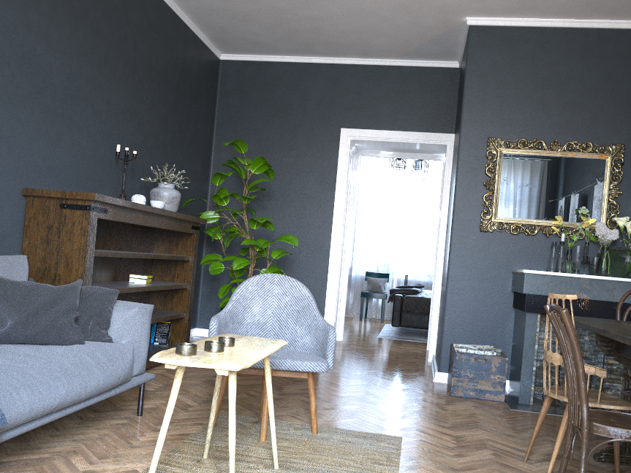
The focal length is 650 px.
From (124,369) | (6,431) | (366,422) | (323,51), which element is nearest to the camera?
(6,431)

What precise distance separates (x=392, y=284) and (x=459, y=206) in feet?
18.8

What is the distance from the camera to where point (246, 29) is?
6110 mm

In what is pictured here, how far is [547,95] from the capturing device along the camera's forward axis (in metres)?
5.29

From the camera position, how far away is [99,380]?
2.76 m

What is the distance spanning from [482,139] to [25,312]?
12.6 ft

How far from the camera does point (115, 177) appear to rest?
481 centimetres

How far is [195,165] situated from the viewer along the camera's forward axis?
6455 mm

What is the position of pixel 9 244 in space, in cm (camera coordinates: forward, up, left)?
(361, -5, 172)

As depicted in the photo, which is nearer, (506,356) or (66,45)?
(66,45)

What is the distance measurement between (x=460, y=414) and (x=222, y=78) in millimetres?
4406

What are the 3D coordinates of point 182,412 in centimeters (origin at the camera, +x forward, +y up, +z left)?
(355, -97, 74)

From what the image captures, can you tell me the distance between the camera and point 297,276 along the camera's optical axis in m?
6.69

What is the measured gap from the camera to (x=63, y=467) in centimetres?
251

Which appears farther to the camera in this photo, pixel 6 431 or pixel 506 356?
pixel 506 356

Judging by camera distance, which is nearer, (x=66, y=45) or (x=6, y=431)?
(x=6, y=431)

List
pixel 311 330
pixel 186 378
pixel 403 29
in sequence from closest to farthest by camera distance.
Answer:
pixel 311 330 < pixel 186 378 < pixel 403 29

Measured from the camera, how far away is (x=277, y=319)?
3.54 meters

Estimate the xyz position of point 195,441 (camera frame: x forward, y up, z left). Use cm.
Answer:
(301, -97, 56)

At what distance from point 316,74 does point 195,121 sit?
1363 mm

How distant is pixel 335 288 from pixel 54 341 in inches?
157

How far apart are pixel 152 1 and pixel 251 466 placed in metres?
3.93

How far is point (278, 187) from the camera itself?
677 cm
